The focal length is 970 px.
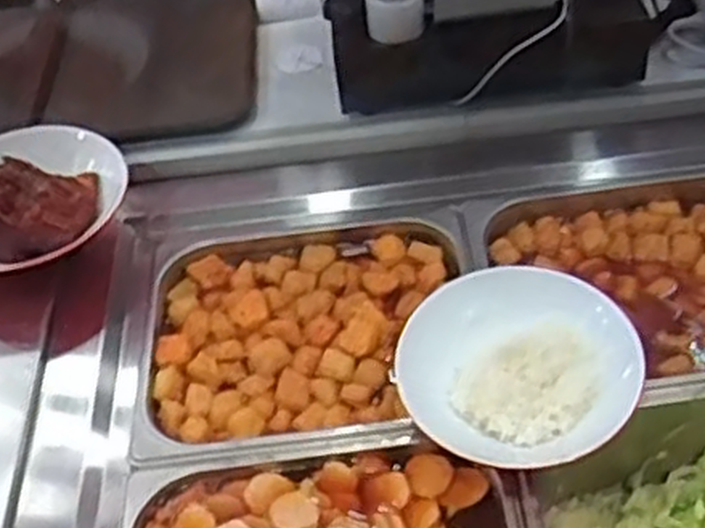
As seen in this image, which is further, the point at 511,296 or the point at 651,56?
the point at 651,56

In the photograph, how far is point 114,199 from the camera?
3.226 feet

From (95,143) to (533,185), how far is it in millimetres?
458

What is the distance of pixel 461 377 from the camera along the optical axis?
817 mm

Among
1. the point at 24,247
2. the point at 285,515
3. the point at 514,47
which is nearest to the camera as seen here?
the point at 285,515

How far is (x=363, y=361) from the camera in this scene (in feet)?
2.973

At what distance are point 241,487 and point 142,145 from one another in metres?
0.407

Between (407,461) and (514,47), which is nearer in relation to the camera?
(407,461)

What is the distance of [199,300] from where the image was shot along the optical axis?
3.209 ft

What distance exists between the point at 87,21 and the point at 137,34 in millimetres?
59

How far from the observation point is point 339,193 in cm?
103.9

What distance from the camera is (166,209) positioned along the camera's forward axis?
3.451 feet

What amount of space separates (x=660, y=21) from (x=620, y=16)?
5.3cm

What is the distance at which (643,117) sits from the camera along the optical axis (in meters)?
1.059

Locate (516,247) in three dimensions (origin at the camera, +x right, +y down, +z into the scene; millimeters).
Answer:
(168, -17, 990)

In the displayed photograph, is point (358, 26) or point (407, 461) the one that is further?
point (358, 26)

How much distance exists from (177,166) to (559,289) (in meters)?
0.448

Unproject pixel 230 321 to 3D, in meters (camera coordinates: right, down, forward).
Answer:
(-0.117, 0.055, 0.954)

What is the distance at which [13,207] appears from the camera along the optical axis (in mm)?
922

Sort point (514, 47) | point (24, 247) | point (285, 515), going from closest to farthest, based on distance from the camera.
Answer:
point (285, 515) → point (24, 247) → point (514, 47)

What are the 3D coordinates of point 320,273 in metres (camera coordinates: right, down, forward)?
(-0.032, 0.009, 0.990)

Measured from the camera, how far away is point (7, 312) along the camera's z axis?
0.937 metres

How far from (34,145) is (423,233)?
398mm
